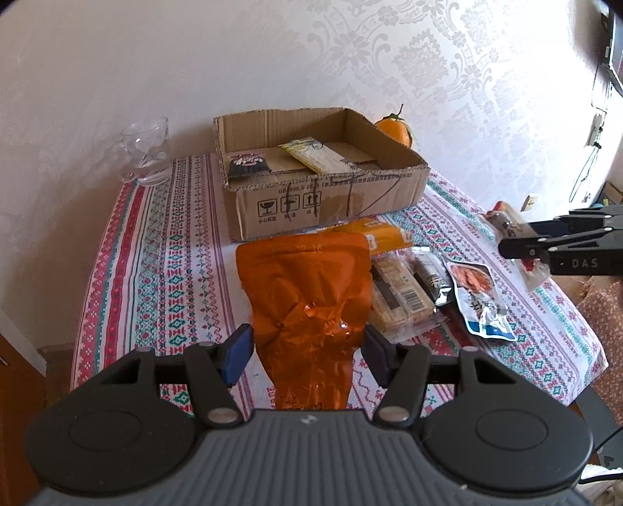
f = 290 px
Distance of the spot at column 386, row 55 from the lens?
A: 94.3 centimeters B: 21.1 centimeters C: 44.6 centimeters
C
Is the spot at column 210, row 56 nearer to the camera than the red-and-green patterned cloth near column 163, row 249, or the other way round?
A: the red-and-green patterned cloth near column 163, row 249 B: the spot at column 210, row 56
A
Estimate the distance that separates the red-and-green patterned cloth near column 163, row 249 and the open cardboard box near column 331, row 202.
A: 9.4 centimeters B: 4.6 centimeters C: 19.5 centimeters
C
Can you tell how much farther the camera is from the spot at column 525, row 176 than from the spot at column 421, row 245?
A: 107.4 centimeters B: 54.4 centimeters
B
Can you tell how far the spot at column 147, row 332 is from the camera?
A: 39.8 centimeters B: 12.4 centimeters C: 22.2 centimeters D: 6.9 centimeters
C
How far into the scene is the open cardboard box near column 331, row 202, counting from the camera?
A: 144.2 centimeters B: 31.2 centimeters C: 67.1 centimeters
B
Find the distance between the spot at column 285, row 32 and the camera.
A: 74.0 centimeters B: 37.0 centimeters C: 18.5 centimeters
B
